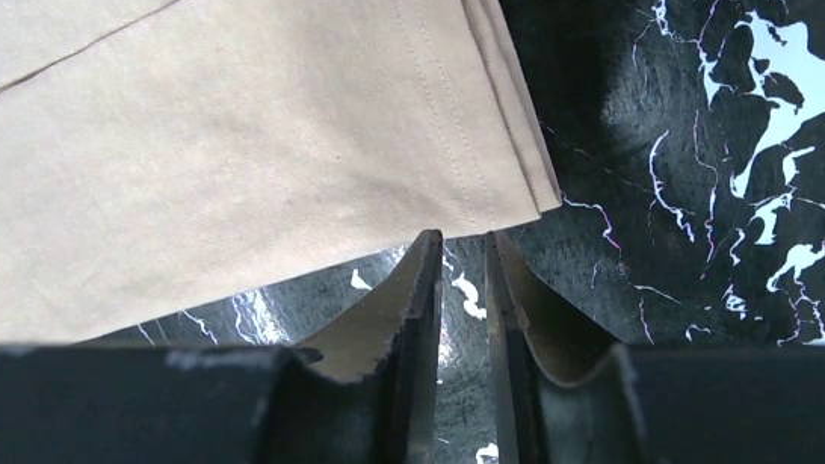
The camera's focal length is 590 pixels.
Input: what sideways move puts the gripper in line with the tan cloth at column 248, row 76?
Output: left by 7.4 cm
Input: How far must I push the gripper forward so the fingertips line up with the tan cloth?
Output: 7.4 cm
